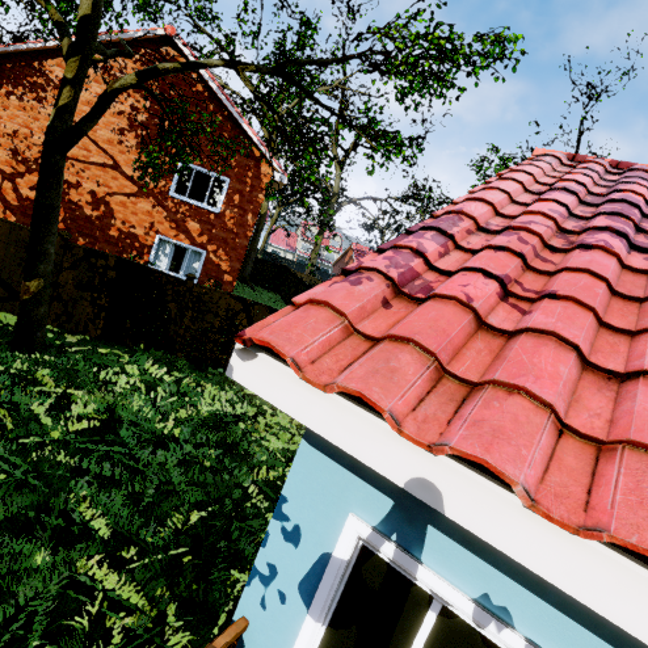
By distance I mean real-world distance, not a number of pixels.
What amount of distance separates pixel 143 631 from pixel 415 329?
4.33m

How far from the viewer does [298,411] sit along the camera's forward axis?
213 centimetres

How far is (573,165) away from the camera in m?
5.99

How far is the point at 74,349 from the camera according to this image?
10.1m

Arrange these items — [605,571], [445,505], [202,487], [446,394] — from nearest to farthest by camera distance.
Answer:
1. [605,571]
2. [445,505]
3. [446,394]
4. [202,487]

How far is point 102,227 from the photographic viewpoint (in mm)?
15797

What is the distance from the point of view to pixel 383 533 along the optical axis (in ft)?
8.32

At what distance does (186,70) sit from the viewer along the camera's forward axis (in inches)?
341

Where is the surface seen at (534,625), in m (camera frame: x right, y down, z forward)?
(1.04, 1.49, 2.14)

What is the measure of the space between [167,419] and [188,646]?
16.1 ft

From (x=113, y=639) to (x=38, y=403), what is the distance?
502 cm

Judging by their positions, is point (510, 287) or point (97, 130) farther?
point (97, 130)

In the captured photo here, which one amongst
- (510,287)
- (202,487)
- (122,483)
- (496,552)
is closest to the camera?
(496,552)

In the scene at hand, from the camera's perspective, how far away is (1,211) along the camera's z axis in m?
14.9

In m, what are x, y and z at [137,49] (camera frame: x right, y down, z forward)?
(-6.74, -9.88, 14.70)

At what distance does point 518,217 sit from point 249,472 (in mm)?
6591

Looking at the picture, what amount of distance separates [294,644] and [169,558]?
366cm

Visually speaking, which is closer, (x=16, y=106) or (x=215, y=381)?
(x=215, y=381)

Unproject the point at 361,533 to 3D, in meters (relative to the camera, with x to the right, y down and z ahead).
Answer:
(0.22, 1.27, 2.58)

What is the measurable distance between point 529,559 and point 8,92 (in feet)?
63.7

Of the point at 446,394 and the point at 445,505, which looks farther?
the point at 446,394

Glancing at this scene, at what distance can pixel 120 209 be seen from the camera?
1579 centimetres

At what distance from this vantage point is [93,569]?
4718 mm
